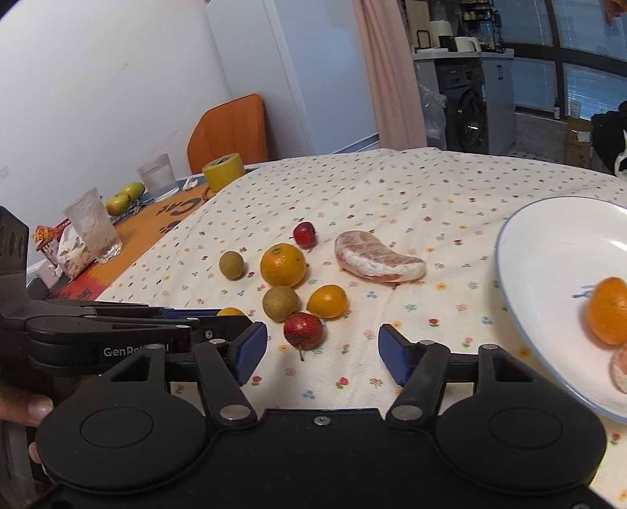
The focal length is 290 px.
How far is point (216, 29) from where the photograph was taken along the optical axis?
0.931 m

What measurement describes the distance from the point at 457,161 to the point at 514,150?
237.4 cm

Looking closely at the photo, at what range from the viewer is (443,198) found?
293 millimetres

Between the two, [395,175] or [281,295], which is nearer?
[281,295]

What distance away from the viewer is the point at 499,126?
1.750 m

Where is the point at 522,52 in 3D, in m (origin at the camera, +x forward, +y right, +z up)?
(1.544, 1.688, 1.741)

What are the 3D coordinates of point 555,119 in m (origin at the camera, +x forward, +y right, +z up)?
(1.624, 1.928, 1.154)

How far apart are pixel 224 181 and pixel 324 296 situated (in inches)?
15.67

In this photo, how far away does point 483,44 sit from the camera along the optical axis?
62.65 inches

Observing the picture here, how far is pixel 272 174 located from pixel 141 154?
36.94 inches

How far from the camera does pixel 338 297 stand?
0.661 ft

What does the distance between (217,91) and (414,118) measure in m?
0.902

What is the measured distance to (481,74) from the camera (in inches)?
55.60

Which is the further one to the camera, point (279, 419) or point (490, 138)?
point (490, 138)

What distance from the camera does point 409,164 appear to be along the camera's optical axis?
0.395 meters

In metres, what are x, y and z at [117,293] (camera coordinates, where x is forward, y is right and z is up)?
(0.313, -0.269, -0.045)

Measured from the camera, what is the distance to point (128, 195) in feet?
2.204

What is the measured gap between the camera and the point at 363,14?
82.0cm

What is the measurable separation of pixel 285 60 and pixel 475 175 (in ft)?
2.601

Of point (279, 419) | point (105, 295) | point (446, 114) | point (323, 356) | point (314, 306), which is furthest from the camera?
point (446, 114)

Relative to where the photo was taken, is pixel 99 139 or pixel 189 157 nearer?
pixel 99 139

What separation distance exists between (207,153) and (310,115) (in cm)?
54.2

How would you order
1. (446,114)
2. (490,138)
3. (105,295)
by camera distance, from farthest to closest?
(490,138), (446,114), (105,295)
